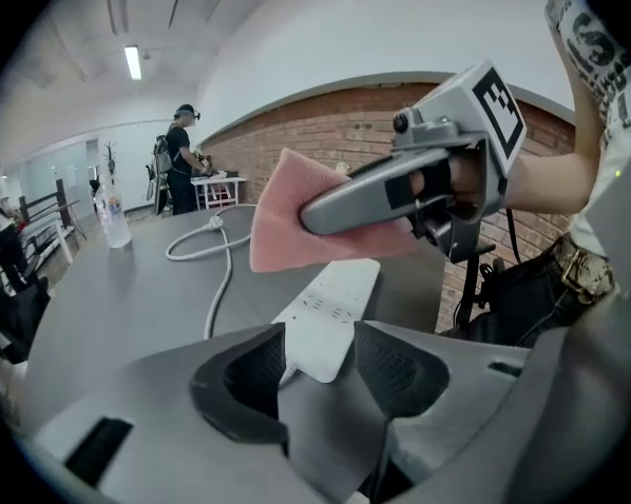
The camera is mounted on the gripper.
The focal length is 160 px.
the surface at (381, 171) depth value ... 0.10 metres.
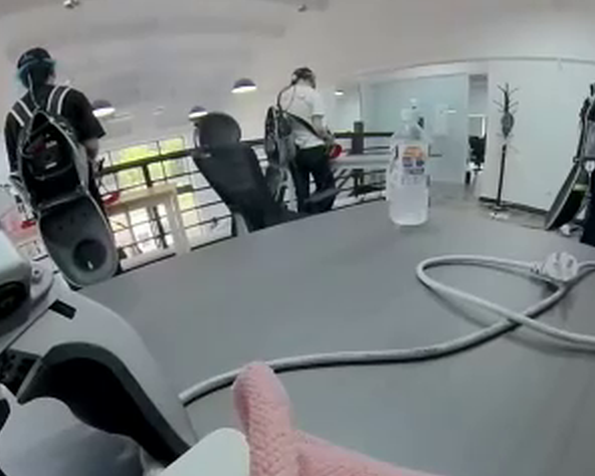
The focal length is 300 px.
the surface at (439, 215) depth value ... 0.63 metres.
